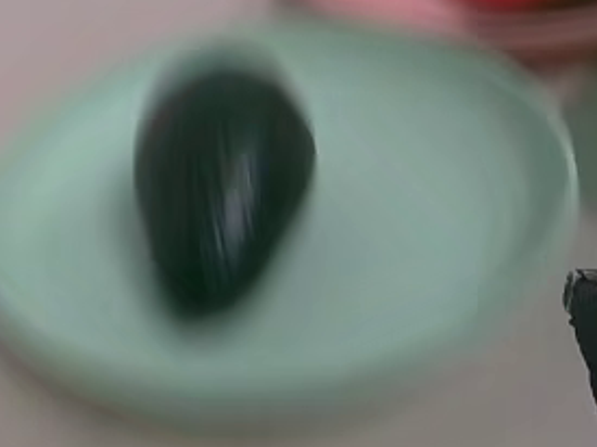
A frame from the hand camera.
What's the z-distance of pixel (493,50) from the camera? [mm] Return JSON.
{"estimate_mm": 339}

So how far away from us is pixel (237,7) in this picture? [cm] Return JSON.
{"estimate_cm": 39.2}

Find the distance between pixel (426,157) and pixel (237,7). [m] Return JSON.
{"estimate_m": 0.146}

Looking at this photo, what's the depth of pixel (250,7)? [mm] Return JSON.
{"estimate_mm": 390}

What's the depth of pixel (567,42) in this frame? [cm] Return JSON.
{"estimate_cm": 33.3}

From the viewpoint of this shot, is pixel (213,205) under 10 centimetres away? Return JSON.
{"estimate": false}

